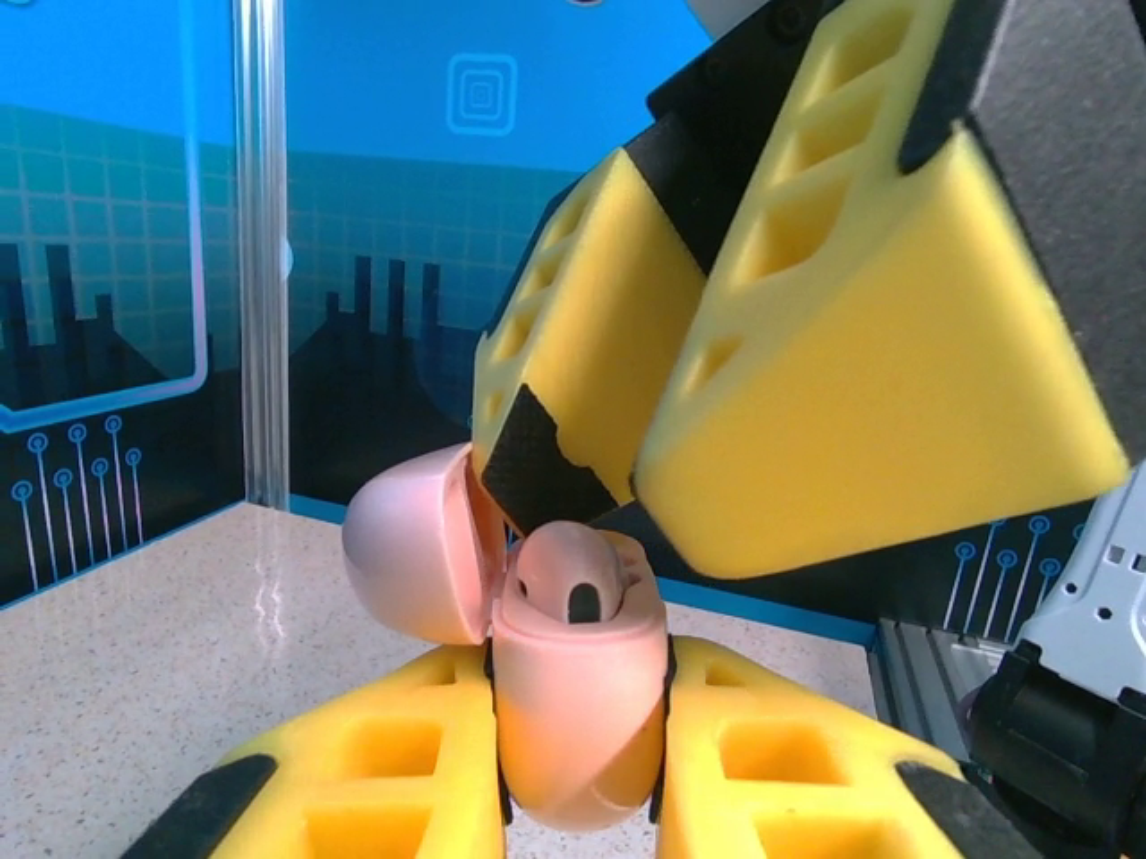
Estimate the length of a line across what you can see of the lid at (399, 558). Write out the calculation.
Real span ≈ 1.6 cm
Edges: (346, 570), (479, 541)
Span in the image = √((479 - 346)² + (570 - 541)²) = 136 px
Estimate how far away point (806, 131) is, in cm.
7.1
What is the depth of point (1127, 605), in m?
0.334
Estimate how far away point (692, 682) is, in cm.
7.5
